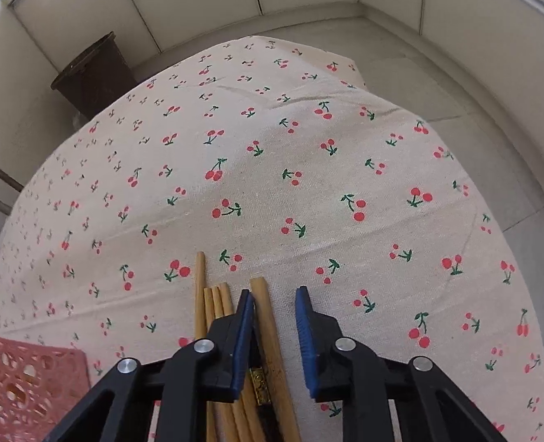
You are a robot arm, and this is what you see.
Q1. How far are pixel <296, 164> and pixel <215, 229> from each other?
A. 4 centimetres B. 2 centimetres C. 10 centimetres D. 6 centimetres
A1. D.

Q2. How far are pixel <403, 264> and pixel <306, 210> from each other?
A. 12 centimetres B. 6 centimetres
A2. B.

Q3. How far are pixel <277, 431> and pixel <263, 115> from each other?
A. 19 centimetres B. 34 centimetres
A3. A.

